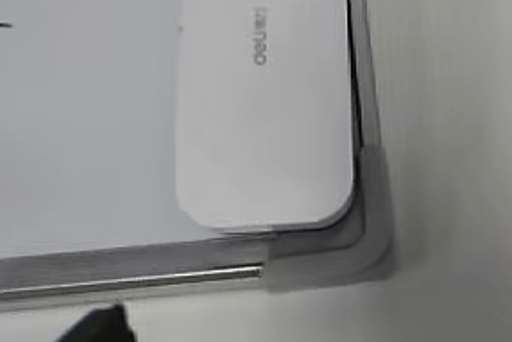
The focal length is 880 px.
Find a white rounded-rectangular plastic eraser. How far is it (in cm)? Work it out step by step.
Position in the image: (265, 144)
Endpoints: (180, 67), (350, 62)
Size in the image = √((350 − 180)² + (67 − 62)²) = 170 px
Actual size ≈ 6.1 cm
Distance = focal length × actual size ÷ size in the image = 880 × 6.1 ÷ 170 = 31.6 cm
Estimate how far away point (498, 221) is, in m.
0.321
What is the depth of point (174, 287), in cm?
31.3
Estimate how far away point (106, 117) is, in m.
0.337
